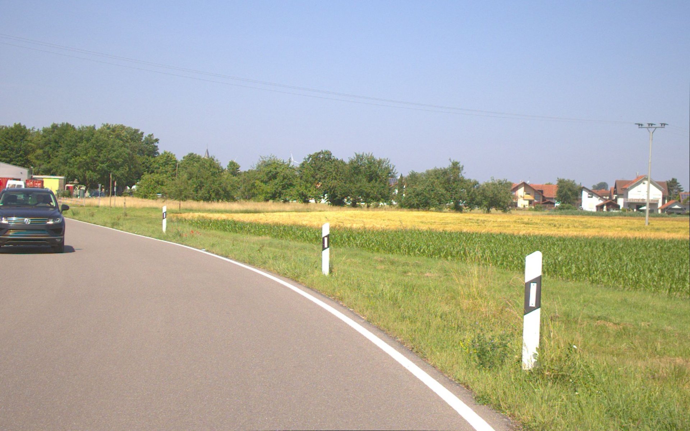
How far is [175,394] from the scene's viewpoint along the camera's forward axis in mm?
9452

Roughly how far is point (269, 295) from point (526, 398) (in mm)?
10718

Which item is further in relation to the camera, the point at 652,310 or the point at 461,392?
the point at 652,310

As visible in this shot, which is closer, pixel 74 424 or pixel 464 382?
pixel 74 424

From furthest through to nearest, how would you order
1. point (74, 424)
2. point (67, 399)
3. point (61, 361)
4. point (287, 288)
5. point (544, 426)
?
1. point (287, 288)
2. point (61, 361)
3. point (67, 399)
4. point (74, 424)
5. point (544, 426)

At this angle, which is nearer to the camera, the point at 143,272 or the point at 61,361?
the point at 61,361

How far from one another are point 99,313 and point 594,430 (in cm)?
1023

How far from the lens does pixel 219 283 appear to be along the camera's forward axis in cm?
2149

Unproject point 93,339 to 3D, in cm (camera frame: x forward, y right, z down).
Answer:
(1313, -266, 136)

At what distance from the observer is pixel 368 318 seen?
15.6m

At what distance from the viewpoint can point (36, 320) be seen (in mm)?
15272

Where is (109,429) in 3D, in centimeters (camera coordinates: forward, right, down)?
(806, -152, 142)

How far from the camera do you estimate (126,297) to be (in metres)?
18.7

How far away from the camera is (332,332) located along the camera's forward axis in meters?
13.6

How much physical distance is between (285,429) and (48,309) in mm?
9635

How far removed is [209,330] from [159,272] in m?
10.6

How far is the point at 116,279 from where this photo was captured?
22.6 metres

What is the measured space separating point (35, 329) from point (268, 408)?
627cm

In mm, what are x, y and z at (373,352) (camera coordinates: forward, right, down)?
(11814, 298, 1352)

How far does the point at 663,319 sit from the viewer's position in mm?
23012

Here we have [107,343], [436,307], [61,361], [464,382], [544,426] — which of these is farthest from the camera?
[436,307]

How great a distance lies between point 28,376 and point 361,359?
2.99 meters

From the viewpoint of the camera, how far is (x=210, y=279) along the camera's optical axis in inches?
882
